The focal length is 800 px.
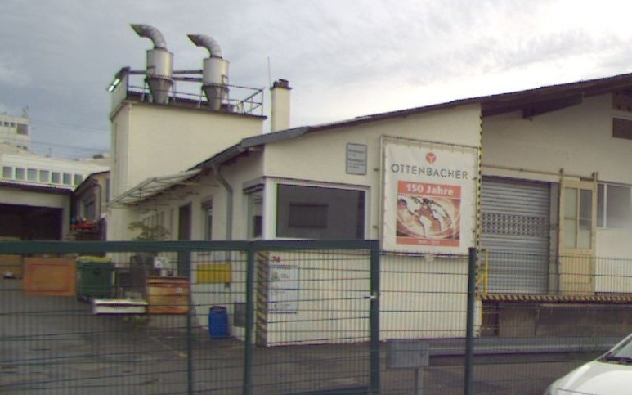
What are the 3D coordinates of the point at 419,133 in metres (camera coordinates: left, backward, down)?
(-2.17, -16.77, -1.28)

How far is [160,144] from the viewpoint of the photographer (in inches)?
1157

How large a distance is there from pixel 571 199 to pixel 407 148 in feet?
21.1

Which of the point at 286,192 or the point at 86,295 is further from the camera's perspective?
the point at 286,192

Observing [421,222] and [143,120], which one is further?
[143,120]

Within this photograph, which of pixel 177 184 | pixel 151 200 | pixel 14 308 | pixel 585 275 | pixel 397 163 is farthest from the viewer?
pixel 151 200

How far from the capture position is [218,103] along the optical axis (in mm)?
34268

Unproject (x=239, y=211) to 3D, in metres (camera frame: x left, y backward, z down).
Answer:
(1.50, -16.98, 0.29)

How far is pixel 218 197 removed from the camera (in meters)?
18.3

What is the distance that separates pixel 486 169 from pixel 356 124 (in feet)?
17.2

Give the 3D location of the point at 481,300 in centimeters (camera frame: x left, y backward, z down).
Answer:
(-365, -1744, 218)

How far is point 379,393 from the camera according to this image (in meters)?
9.16

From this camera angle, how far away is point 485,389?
30.1 feet

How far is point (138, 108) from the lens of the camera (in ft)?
95.9

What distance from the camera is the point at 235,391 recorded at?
26.0ft

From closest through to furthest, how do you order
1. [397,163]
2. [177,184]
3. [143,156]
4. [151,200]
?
[397,163] → [177,184] → [151,200] → [143,156]

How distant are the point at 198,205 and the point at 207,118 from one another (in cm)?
1012

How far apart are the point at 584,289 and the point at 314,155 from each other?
284 inches

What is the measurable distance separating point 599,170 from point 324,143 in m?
9.07

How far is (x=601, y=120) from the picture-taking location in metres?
21.3

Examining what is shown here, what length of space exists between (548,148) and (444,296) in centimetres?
601

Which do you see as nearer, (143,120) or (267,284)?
(267,284)

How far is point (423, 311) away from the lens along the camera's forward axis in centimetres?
1666
